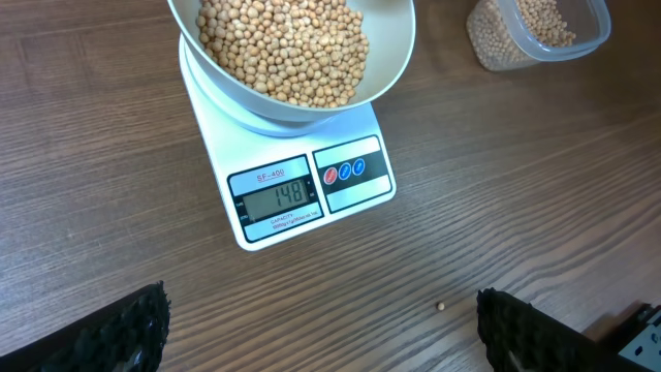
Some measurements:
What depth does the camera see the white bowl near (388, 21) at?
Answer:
Approximately 26.1cm.
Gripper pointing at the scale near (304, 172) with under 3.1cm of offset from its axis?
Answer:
No.
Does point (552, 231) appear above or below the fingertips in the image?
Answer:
In the image, point (552, 231) is above the fingertips.
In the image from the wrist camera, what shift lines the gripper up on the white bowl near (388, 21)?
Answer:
4.5cm to the right and 7.4cm up to line up with the white bowl near (388, 21).
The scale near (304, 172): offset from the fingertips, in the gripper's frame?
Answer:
The hand-frame displacement from the fingertips to the scale near (304, 172) is 2.3cm to the left, 3.9cm down and 18.5cm forward.
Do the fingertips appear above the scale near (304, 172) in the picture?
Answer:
No.
